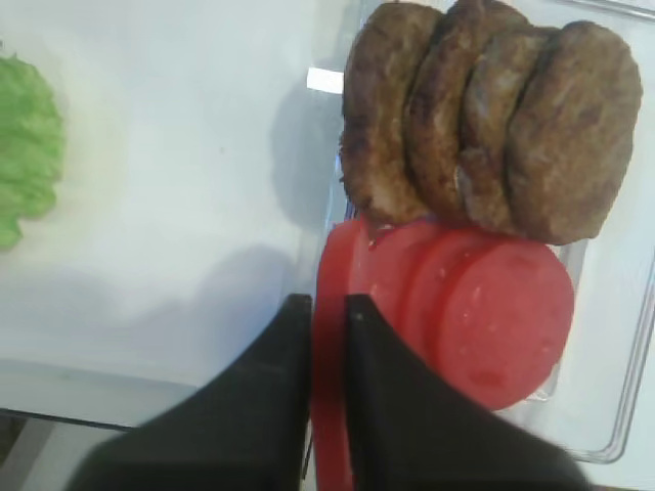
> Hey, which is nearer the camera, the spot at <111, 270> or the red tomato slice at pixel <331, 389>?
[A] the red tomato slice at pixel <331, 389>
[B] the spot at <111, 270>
[A] the red tomato slice at pixel <331, 389>
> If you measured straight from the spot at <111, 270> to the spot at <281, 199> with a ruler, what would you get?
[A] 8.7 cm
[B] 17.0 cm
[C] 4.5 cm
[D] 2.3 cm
[A] 8.7 cm
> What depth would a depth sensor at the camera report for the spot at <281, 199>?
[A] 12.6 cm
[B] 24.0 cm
[B] 24.0 cm
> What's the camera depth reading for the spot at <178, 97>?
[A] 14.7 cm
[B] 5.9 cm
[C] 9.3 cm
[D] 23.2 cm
[D] 23.2 cm
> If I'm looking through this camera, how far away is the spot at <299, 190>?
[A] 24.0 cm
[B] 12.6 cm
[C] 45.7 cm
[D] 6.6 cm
[A] 24.0 cm
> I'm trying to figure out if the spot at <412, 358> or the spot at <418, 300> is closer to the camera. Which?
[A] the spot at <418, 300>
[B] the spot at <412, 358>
[B] the spot at <412, 358>
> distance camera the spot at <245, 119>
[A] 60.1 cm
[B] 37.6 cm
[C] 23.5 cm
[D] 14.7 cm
[C] 23.5 cm
